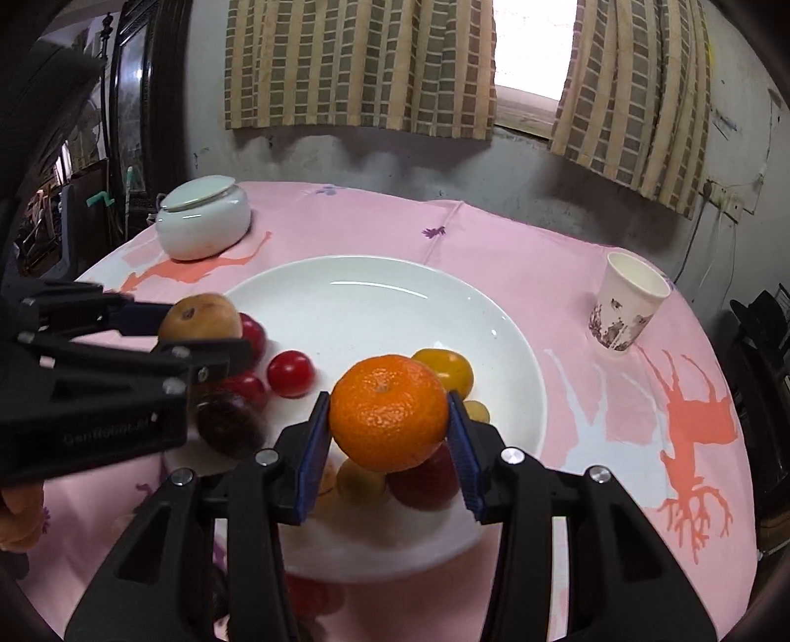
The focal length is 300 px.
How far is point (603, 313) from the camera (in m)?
0.230
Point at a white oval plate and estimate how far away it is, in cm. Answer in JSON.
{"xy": [344, 310], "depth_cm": 26.0}
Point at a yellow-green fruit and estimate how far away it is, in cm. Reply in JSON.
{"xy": [360, 487], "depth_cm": 13.2}
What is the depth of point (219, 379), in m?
0.113
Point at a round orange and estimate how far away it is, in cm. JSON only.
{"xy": [388, 406], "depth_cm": 9.8}
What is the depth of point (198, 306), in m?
0.125
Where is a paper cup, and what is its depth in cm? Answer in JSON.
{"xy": [635, 288], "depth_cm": 18.9}
